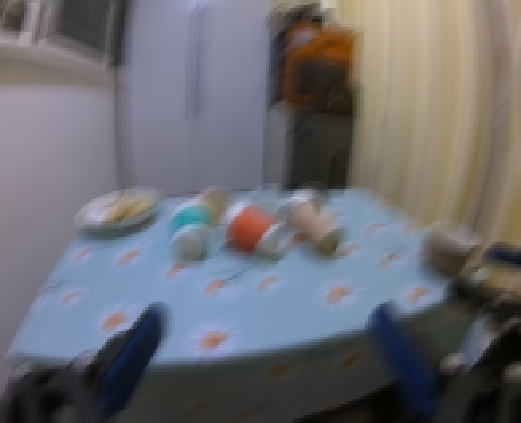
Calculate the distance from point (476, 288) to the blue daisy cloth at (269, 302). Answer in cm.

24.9 centimeters

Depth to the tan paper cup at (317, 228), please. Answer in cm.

42.9 centimeters

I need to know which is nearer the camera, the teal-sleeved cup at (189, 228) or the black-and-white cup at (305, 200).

The teal-sleeved cup

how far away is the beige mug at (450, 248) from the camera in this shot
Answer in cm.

34.0 centimeters

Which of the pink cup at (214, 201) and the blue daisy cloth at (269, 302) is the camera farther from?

The pink cup

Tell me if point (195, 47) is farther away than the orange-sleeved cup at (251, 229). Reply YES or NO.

YES

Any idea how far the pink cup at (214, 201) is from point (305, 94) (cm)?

121.5 centimeters

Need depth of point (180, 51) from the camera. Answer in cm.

139.9 centimeters

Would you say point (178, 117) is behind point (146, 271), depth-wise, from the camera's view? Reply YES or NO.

YES

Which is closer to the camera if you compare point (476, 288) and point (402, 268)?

Point (476, 288)

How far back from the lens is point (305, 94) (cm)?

143.7 centimeters

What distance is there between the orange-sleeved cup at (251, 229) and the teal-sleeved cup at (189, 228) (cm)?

10.0 centimeters

